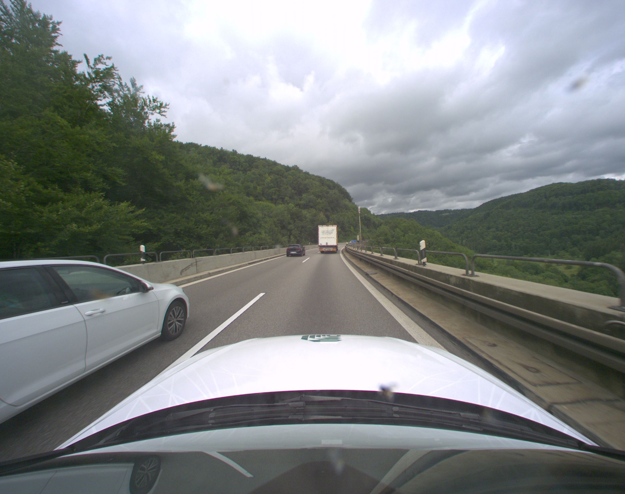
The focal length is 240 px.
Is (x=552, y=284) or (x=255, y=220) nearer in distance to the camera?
(x=552, y=284)

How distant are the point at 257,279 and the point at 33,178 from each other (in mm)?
8390

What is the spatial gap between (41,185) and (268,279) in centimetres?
853

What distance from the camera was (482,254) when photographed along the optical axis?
3.95 m

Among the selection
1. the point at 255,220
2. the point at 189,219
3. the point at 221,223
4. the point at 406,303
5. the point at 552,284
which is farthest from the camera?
the point at 255,220

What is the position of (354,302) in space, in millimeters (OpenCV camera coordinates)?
(1050, 1385, 6052)

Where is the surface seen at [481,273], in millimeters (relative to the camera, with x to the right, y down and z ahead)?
(3127, 479, 4388)

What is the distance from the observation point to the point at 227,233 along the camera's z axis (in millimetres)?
20966

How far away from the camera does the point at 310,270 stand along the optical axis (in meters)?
13.4

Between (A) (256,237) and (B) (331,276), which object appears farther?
(A) (256,237)

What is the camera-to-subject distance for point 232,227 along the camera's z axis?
22795mm

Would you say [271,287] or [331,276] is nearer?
[271,287]

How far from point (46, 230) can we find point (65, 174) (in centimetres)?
362

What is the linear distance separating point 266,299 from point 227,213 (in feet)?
56.3

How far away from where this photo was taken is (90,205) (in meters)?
9.06

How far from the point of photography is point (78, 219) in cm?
908

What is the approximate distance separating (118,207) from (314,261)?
1298cm

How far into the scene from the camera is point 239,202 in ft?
83.3

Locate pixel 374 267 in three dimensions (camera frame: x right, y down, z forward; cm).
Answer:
(326, 106, 1255)

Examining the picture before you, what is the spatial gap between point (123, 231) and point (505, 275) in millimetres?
15095

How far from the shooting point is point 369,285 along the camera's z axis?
8459 millimetres

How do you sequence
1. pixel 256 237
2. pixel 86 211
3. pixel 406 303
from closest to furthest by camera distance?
pixel 406 303 → pixel 86 211 → pixel 256 237

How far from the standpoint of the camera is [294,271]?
1334 centimetres
